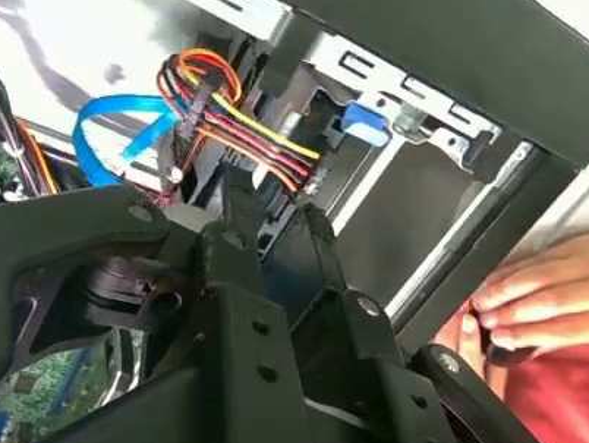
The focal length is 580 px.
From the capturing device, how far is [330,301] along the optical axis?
0.407ft

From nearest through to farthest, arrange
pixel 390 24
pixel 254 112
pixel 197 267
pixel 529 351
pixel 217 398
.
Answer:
pixel 217 398
pixel 197 267
pixel 390 24
pixel 254 112
pixel 529 351

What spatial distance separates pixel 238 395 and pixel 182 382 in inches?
0.45

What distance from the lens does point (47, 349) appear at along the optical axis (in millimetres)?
93

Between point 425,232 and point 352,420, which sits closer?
point 352,420

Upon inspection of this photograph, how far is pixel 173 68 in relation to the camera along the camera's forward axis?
21.3 cm

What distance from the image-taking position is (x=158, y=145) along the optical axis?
0.347 meters

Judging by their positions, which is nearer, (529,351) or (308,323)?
(308,323)

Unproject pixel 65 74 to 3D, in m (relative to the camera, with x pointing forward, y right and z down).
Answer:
(0.326, -0.132, -0.085)

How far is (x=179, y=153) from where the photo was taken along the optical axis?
0.985 feet

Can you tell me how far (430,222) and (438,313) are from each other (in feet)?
0.129

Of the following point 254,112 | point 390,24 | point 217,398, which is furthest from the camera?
point 254,112

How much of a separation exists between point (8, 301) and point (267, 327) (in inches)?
1.52

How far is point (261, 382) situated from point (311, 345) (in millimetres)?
44

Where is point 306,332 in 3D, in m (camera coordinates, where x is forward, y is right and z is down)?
(0.125, 0.003, 0.024)

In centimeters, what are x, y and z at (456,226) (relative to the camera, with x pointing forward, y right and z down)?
(24.2, 6.4, 0.2)

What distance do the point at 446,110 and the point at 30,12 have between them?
228 millimetres

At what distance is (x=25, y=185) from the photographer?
0.926 feet

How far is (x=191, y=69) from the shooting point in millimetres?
210

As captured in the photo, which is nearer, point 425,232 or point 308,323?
point 308,323

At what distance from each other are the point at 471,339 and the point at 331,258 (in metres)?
0.393

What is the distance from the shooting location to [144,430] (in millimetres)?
70

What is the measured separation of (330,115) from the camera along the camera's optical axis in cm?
21.7
